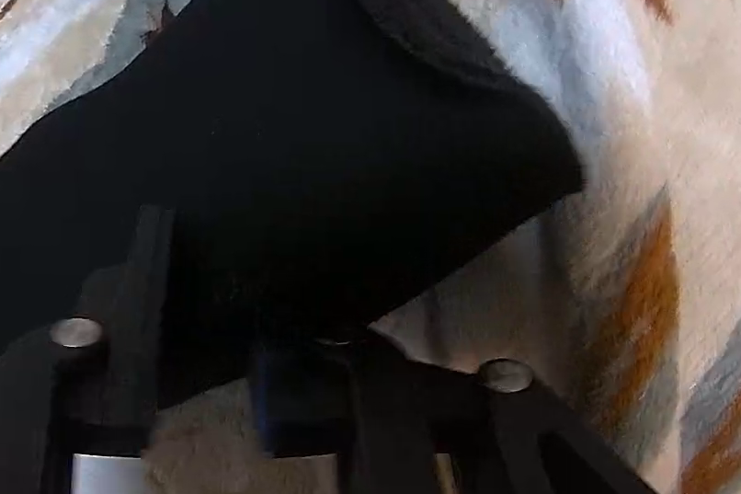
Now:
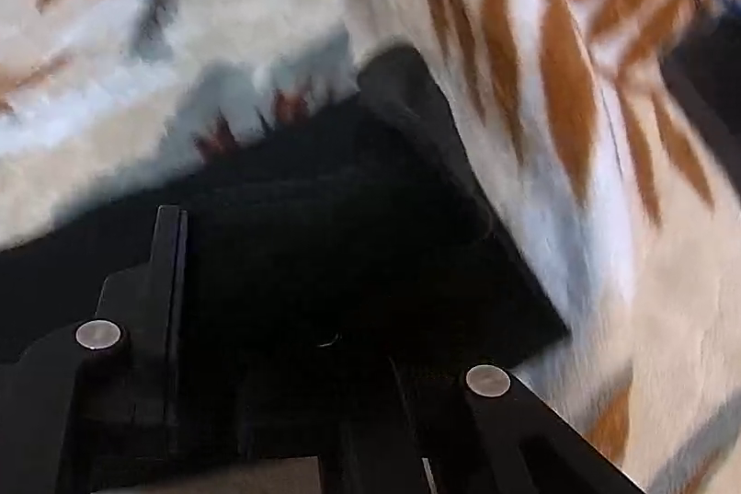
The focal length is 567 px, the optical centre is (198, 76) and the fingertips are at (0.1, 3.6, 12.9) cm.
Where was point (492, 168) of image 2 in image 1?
out of view
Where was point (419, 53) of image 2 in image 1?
out of view
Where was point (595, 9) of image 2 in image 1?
out of view
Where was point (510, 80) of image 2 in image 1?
out of view
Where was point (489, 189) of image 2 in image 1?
[451, 1]
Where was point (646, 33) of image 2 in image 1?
out of view
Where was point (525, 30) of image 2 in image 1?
out of view
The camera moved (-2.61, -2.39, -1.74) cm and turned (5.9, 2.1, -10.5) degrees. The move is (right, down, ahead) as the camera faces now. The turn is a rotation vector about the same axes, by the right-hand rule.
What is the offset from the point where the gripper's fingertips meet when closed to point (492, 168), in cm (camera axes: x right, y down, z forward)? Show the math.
In image 1: out of view, so can't triangulate
Estimated depth ≈ 14.5 cm
Right of the camera ≈ 8.4 cm
Down from the camera ≈ 2.6 cm
From the fingertips = (right, down, depth) - fingertips = (8.4, 2.6, 14.5) - (0.1, 3.6, 12.9) = (8.3, -1.0, 1.6) cm
Is that point where the fingertips would close? no
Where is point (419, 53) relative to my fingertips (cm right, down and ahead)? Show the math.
In image 1: out of view, so can't triangulate
Estimated depth ≈ 17.8 cm
Right of the camera ≈ 7.3 cm
Down from the camera ≈ -0.8 cm
From the fingertips = (right, down, depth) - fingertips = (7.3, -0.8, 17.8) - (0.1, 3.6, 12.9) = (7.2, -4.4, 4.9) cm
Is that point where the fingertips would close? no
